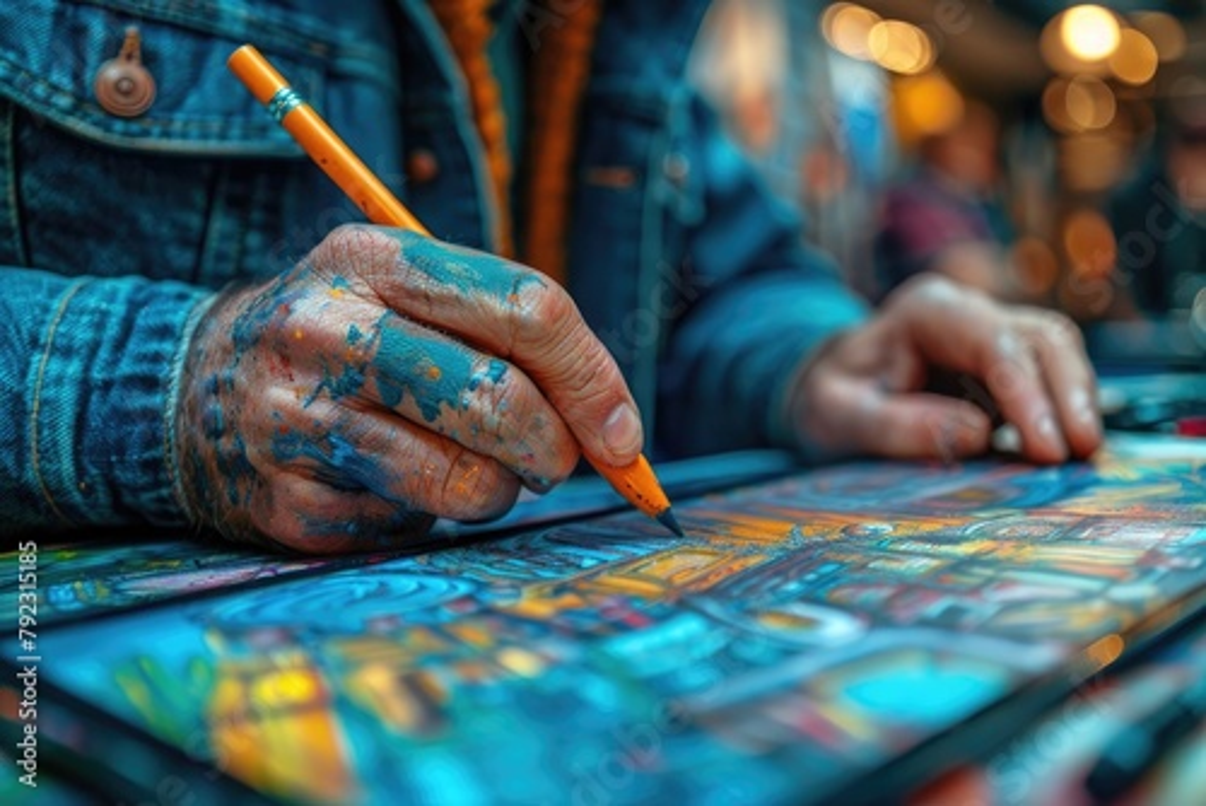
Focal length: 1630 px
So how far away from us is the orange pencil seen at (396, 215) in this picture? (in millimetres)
407
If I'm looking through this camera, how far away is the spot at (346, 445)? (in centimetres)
37.4
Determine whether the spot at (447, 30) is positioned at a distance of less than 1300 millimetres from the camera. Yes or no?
yes
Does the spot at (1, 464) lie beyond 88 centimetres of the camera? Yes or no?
no
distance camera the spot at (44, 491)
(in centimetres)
40.6
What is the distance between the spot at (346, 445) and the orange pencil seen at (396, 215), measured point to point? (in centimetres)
6.6
